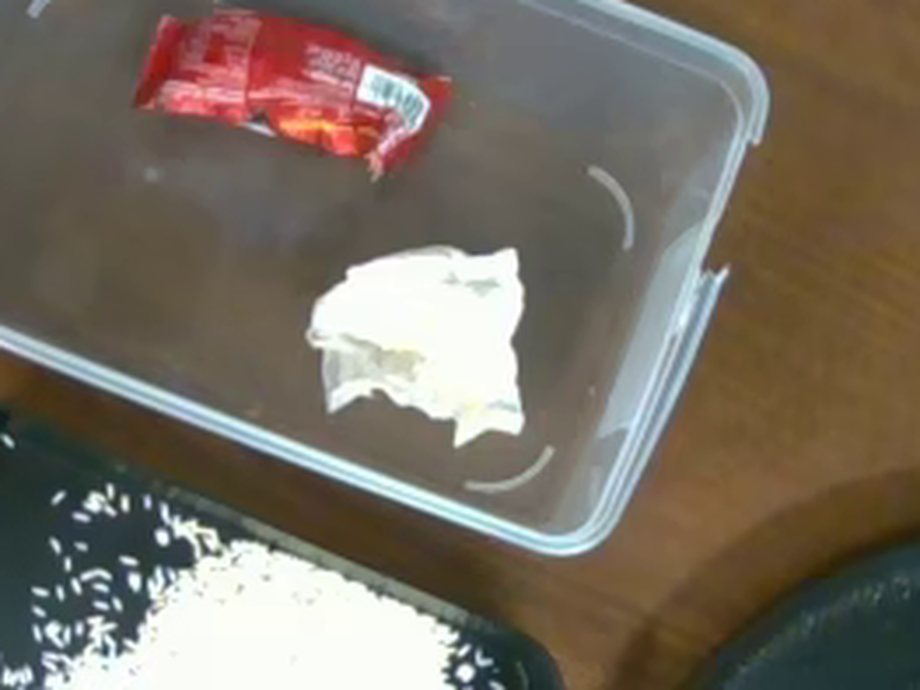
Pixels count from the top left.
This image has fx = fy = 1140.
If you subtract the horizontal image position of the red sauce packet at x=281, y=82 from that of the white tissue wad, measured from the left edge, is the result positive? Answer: yes
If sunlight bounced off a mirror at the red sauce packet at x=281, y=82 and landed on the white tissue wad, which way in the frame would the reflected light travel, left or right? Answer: right
